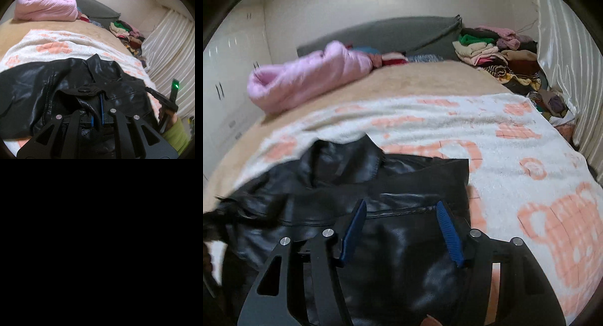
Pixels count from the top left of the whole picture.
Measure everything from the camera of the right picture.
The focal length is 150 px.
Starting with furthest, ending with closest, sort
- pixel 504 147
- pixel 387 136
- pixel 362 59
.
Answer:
pixel 362 59 > pixel 387 136 > pixel 504 147

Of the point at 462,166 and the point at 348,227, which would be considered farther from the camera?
the point at 462,166

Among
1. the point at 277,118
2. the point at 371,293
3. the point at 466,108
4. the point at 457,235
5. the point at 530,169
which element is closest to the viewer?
the point at 457,235

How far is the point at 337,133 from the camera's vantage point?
36.2cm

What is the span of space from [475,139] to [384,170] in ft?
0.64

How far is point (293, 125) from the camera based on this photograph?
0.47m

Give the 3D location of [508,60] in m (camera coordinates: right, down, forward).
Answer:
(0.991, -0.964, 0.921)

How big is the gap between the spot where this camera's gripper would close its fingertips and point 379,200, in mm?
43

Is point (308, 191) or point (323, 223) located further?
point (308, 191)

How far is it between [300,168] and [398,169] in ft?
0.61

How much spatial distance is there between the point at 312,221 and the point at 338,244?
13.2 centimetres

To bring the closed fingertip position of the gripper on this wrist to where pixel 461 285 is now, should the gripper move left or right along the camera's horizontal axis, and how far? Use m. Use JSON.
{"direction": "right", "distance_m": 0.050}

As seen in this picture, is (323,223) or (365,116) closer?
(323,223)

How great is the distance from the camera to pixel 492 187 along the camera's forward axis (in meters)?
0.20

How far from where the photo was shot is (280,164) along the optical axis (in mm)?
271

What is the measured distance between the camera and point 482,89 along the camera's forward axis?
0.56 m

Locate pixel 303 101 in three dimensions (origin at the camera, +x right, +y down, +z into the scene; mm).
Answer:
(-592, -375, 734)

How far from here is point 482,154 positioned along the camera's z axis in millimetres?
253

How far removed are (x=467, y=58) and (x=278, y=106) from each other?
5.417ft

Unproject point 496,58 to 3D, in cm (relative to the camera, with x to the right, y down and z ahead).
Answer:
(85.7, -96.3, 94.1)

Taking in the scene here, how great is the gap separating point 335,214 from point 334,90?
2.926 ft

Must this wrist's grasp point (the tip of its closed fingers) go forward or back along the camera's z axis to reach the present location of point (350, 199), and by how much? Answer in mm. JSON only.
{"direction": "forward", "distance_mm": 48}

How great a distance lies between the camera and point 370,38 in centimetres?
132.7

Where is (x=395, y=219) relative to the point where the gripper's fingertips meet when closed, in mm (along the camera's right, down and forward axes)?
(-7, 19, 17)

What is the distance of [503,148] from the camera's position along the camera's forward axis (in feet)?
0.85

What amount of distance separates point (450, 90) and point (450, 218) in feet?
1.97

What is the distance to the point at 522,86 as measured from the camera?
38.43 inches
